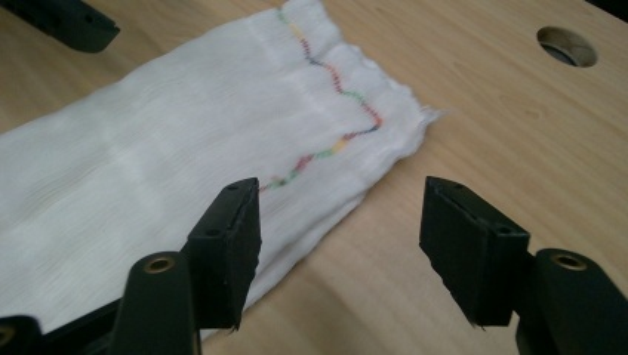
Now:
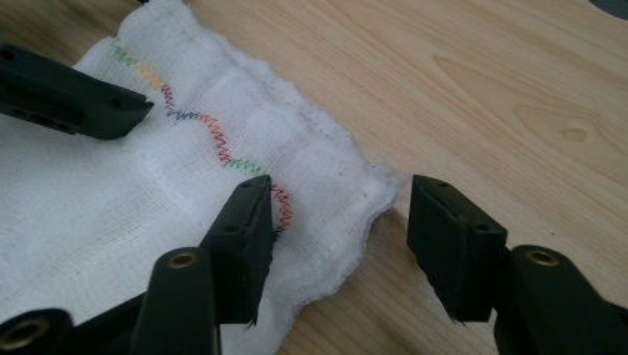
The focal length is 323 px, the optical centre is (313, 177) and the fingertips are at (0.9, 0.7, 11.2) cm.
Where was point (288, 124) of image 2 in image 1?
[375, 79]
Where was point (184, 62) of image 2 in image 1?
[317, 31]
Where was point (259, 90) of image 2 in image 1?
[358, 59]
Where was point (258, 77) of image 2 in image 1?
[355, 53]
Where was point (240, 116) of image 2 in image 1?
[348, 70]
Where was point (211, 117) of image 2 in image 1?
[331, 67]
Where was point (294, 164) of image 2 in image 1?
[380, 98]
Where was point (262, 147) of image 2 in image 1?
[363, 87]
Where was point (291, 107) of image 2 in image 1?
[375, 71]
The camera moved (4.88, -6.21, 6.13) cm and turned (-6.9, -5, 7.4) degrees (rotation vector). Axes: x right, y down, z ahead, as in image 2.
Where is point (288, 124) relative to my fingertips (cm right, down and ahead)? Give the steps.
Same point in image 1: (375, 79)
Lens distortion: small
Without the rotation = (375, 79) rotated by (6.9, 5, -7.4) degrees = (392, 23)
Shift in x = 392 - 288 = 104 px
Pixels from centre = 392 - 313 = 79 px
Depth = (focal length · move right - pixels from centre · move ahead) / shift = (323 · 4.88 - 79 · 6.13) / 104 = (1576.24 - 484.27) / 104 = 1091.97 / 104 = 10.5 cm
Right of the camera = (x - centre x) · depth / focal length = (288 - 313) · 10.5 / 323 = -0.8 cm
Down from the camera = (y - centre y) · depth / focal length = (124 - 177) · 10.5 / 323 = -1.7 cm
From the fingertips = (right, down, depth) - fingertips = (-0.8, -1.7, 10.5) - (0.9, 0.7, 11.2) = (-1.7, -2.4, -0.7) cm
Would the fingertips close on that exact spot? no
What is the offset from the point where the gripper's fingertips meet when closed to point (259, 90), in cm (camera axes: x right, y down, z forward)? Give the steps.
Same point in image 1: (358, 59)
Lens distortion: small
Without the rotation = (358, 59) rotated by (6.9, 5, -7.4) degrees = (371, 3)
Shift in x = 371 - 259 = 112 px
Pixels from centre = 371 - 313 = 58 px
Depth = (focal length · move right - pixels from centre · move ahead) / shift = (323 · 4.88 - 58 · 6.13) / 112 = (1576.24 - 355.54) / 112 = 1220.7 / 112 = 10.9 cm
Right of the camera = (x - centre x) · depth / focal length = (259 - 313) · 10.9 / 323 = -1.8 cm
Down from the camera = (y - centre y) · depth / focal length = (90 - 177) · 10.9 / 323 = -2.9 cm
From the fingertips = (right, down, depth) - fingertips = (-1.8, -2.9, 10.9) - (0.9, 0.7, 11.2) = (-2.7, -3.6, -0.3) cm
Would the fingertips close on that exact spot? no
